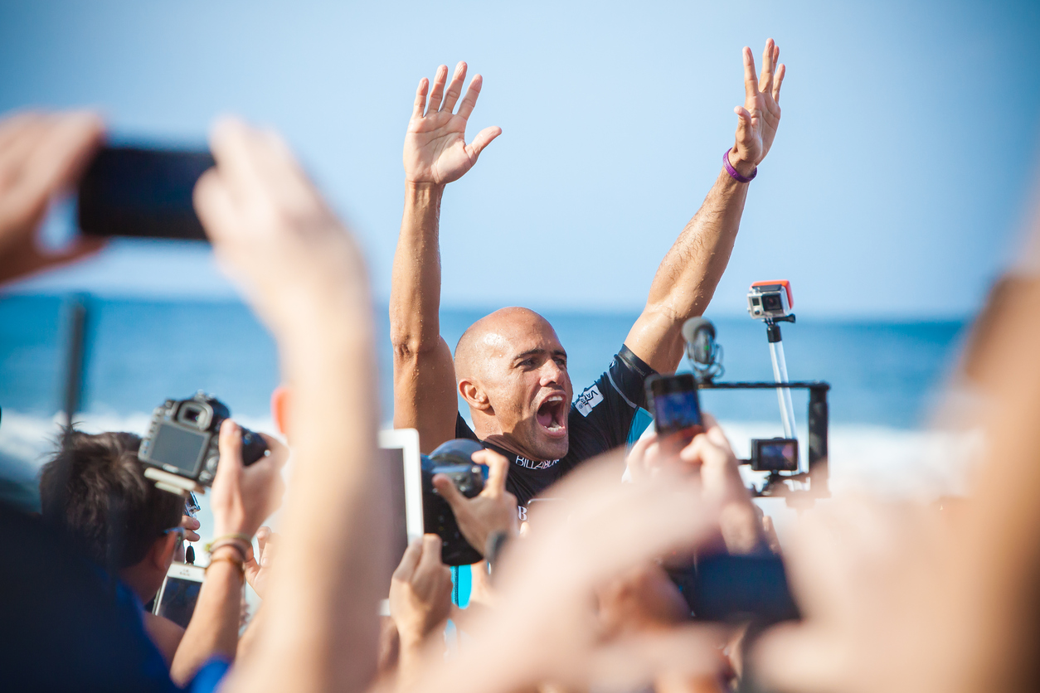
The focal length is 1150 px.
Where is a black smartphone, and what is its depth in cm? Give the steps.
Position in the image: (142, 192)
Edges: (78, 201), (212, 165)
Size in the image = sqrt((212 - 78)^2 + (201 - 165)^2) = 139 px
True size ≈ 8.8 cm
Depth = focal length * true size / size in the image = 1150 * 8.8 / 139 = 72.8 cm
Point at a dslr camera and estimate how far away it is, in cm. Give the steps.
Position in the image: (191, 443)
Edges: (139, 458), (258, 433)
Size in the image = sqrt((258 - 139)^2 + (458 - 433)^2) = 122 px
True size ≈ 11.6 cm
Depth = focal length * true size / size in the image = 1150 * 11.6 / 122 = 109.3 cm
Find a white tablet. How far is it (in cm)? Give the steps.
Position in the image: (402, 491)
Edges: (388, 613), (402, 428)
Size in the image = sqrt((402 - 388)^2 + (613 - 428)^2) = 186 px
True size ≈ 21.2 cm
Depth = focal length * true size / size in the image = 1150 * 21.2 / 186 = 131.1 cm
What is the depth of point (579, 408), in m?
2.478
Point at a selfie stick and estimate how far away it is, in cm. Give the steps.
Position in the image: (780, 377)
Edges: (770, 320), (790, 438)
Size in the image = sqrt((790 - 770)^2 + (438 - 320)^2) = 120 px
True size ≈ 20.1 cm
Depth = focal length * true size / size in the image = 1150 * 20.1 / 120 = 192.6 cm
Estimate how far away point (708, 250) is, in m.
2.240
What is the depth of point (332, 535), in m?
0.678
